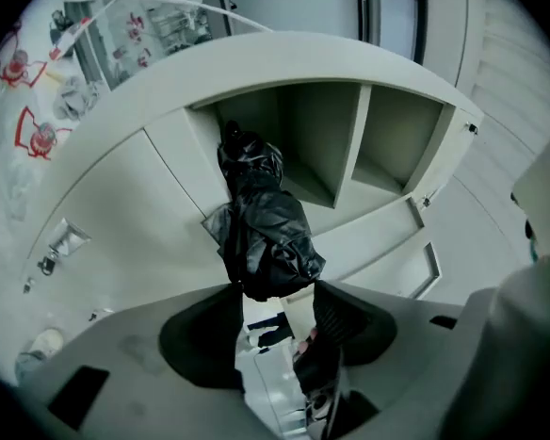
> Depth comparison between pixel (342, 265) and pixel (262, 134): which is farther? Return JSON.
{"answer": "pixel (262, 134)"}
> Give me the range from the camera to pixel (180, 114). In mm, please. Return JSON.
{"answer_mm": 63}
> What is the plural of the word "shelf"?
The plural of "shelf" is "shelves".
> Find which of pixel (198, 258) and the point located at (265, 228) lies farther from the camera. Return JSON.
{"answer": "pixel (198, 258)"}
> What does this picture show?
A wide-angle view past a gripper shows a shiny black crumpled item in front of a pale cabinet with open compartments.
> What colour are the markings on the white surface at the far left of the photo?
The markings are red.
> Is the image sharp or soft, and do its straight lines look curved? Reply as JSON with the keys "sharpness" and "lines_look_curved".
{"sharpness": "soft", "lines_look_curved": true}
